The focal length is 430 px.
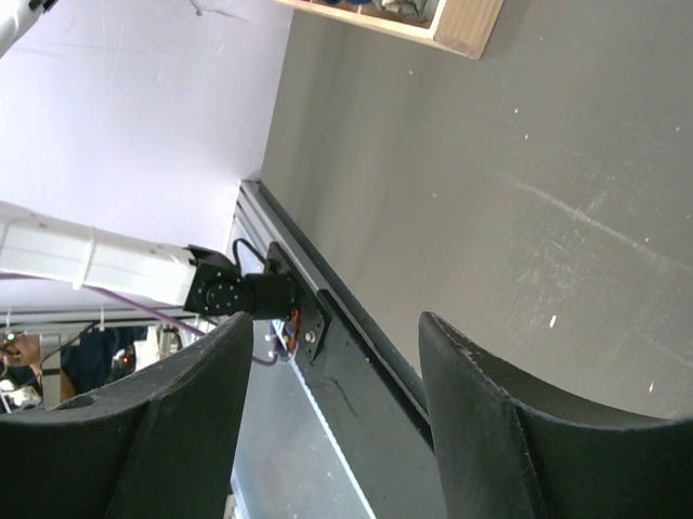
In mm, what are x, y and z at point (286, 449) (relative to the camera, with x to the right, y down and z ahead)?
(-85, 263, 595)

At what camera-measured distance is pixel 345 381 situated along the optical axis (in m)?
0.464

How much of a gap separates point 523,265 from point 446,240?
74mm

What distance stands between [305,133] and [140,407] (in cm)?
53.7

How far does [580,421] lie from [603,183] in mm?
221

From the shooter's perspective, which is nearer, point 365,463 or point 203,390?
point 203,390

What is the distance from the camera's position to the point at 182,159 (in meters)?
0.727

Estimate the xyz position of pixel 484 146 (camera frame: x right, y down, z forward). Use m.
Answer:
(0.102, -0.086, 0.312)

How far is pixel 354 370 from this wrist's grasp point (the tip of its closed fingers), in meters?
0.318

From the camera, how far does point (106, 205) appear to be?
2.342ft

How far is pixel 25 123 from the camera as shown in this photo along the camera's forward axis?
1.990 ft

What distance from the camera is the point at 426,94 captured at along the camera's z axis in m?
0.366

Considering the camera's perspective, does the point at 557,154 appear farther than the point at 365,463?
No

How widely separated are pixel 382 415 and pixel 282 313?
20.4 centimetres

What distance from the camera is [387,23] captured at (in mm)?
332

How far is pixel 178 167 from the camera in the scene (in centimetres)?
73.0

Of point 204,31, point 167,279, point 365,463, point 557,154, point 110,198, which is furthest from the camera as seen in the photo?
point 110,198

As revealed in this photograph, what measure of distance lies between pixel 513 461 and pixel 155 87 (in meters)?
0.732

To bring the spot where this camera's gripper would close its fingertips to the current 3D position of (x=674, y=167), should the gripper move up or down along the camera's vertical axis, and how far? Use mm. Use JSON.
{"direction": "up", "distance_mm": 68}

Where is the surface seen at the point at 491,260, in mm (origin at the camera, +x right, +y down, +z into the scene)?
(104, -2, 306)

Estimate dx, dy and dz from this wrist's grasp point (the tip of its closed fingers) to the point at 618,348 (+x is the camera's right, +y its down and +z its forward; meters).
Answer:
(0.153, 0.027, 0.082)

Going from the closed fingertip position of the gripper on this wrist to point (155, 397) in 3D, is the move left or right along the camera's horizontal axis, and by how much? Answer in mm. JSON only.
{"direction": "left", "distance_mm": 30}

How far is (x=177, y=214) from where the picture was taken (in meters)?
0.776

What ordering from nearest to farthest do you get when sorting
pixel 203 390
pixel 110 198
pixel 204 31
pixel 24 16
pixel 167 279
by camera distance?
pixel 203 390
pixel 24 16
pixel 167 279
pixel 204 31
pixel 110 198

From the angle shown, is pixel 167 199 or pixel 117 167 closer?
pixel 117 167

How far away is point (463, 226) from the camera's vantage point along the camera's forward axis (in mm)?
329

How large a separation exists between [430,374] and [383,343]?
310mm
